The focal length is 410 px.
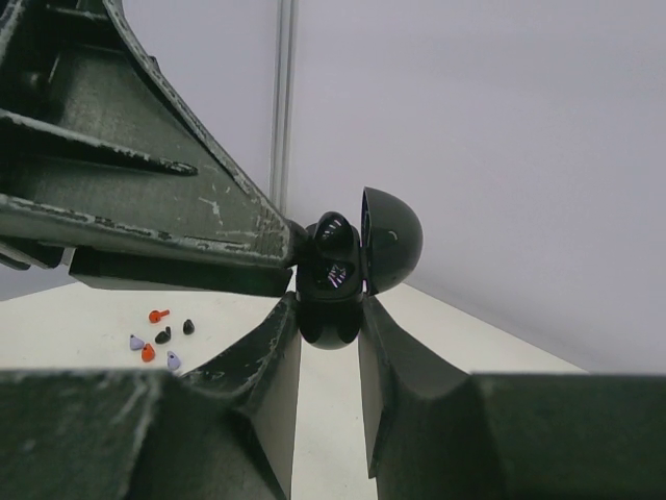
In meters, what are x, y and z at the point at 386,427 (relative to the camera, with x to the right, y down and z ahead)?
(0.010, 0.033, 0.076)

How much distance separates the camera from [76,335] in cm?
50.2

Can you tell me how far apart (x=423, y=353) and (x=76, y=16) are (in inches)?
5.07

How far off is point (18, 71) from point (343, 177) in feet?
2.368

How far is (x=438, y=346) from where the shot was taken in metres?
0.568

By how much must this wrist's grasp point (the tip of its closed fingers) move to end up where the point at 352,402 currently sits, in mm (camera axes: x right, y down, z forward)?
(21, 149, 302)

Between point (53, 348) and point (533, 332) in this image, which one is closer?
point (53, 348)

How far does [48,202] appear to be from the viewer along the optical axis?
0.105m

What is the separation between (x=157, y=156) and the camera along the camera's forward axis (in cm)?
11.4

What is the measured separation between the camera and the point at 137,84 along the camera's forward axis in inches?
4.66

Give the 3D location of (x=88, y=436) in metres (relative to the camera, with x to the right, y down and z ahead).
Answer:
(-0.019, 0.014, 0.031)

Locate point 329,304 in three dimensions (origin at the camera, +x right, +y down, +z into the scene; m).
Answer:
(-0.002, 0.015, 0.115)

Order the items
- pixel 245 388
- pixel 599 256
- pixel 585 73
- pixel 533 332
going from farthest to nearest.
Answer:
pixel 533 332 → pixel 599 256 → pixel 585 73 → pixel 245 388

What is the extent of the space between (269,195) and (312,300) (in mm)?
860

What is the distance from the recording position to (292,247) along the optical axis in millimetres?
122

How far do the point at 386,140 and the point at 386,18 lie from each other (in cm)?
19.6

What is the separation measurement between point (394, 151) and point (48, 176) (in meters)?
0.655

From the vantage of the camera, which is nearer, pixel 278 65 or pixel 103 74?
pixel 103 74

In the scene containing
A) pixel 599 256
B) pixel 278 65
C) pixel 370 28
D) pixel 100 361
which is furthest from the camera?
pixel 278 65

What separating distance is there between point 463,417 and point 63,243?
113 mm

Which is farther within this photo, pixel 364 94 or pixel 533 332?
pixel 364 94

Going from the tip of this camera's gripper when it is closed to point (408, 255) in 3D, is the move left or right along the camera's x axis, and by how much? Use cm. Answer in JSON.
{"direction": "right", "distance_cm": 2.2}

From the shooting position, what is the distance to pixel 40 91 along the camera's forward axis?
11.0 cm

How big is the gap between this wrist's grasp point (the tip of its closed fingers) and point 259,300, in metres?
0.491

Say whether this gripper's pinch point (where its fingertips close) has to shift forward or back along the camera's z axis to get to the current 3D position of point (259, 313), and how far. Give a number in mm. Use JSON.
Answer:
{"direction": "forward", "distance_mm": 445}

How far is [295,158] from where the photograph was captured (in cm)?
89.4

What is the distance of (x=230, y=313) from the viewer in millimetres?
586
